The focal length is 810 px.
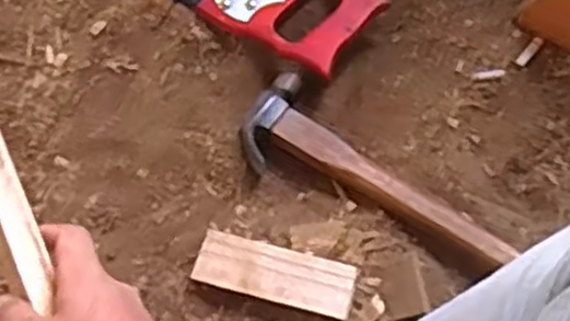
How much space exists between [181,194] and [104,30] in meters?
0.170

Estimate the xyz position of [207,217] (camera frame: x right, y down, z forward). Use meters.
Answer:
(-0.064, 0.047, 0.675)

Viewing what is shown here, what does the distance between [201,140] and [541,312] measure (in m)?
0.341

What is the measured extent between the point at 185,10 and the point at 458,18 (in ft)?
0.833

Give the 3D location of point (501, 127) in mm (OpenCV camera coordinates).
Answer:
(189, -29, 704)

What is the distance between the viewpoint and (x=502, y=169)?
691mm

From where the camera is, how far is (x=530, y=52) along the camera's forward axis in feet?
2.392

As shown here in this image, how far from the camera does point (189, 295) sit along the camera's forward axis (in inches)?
25.50

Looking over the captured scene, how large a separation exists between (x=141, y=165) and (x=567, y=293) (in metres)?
0.368

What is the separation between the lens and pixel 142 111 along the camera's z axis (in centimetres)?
70.1

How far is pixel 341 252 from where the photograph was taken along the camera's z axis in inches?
25.97

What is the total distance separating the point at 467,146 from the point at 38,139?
1.201 feet

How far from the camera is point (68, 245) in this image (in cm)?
46.7

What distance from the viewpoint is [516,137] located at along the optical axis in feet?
2.302

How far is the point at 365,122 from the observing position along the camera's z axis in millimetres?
714

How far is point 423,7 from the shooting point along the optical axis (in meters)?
0.748

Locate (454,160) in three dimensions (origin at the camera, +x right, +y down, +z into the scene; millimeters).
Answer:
(145, 0, 692)

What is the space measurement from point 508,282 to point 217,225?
0.273m
